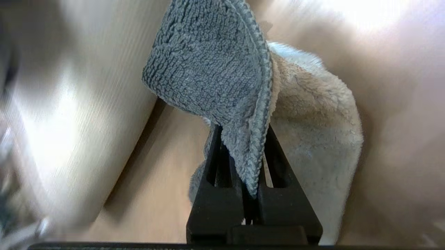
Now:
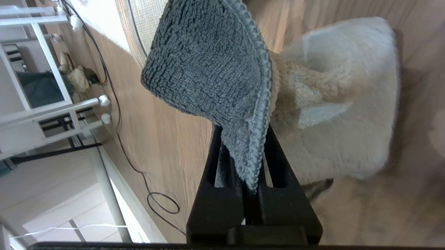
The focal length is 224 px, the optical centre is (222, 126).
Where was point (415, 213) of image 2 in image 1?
out of view
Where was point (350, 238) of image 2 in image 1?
out of view
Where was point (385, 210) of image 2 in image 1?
out of view
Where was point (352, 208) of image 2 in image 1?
out of view
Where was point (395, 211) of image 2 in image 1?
out of view
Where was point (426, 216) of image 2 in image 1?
out of view
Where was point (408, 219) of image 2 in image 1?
out of view
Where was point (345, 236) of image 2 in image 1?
out of view
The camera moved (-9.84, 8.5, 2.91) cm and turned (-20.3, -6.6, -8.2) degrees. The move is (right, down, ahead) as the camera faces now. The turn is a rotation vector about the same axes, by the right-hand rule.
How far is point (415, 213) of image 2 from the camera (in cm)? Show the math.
In image 1: out of view, so can't triangulate
Estimated depth ≈ 25.1 cm
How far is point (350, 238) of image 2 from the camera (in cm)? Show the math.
In image 1: out of view, so can't triangulate
Estimated depth ≈ 33.1 cm
